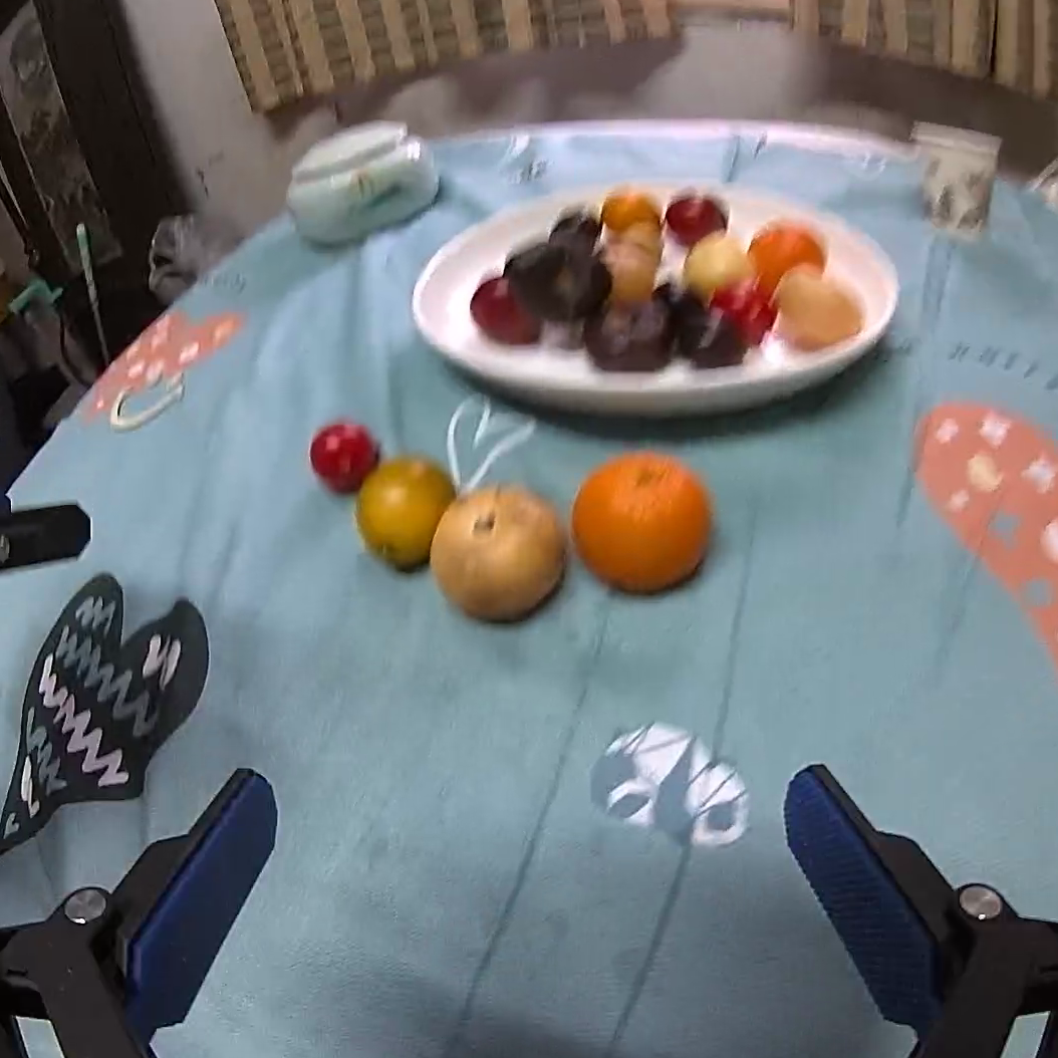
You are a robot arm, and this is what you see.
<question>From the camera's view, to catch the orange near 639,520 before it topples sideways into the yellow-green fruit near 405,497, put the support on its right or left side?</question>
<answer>left</answer>
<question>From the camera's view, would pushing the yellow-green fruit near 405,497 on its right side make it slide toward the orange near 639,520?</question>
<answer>no</answer>
